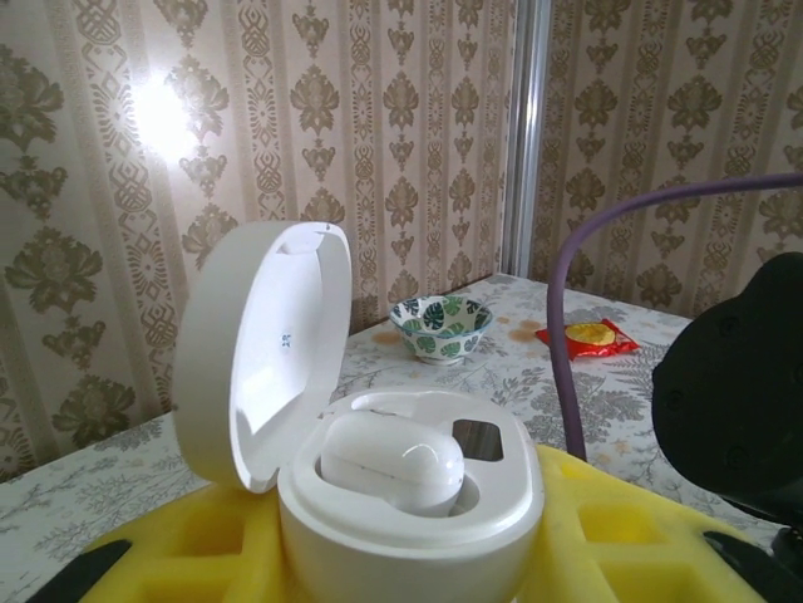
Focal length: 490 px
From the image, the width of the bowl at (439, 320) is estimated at 9.9cm.
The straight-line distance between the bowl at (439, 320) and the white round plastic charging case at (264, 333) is 55.8cm.
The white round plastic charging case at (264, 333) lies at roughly 8.1cm from the camera.
